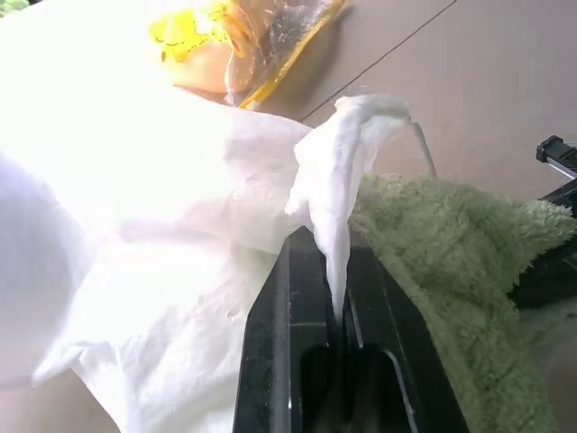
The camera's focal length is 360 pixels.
point x=505, y=343 depth (from camera) (meters): 0.097
measured depth of point x=382, y=248 (meters): 0.098
distance camera to point x=284, y=266 (meters): 0.066
far object point x=324, y=281 vs point x=449, y=332: point x=449, y=332
point x=201, y=255 depth value (meters): 0.105
point x=147, y=332 depth (from camera) (meters): 0.100
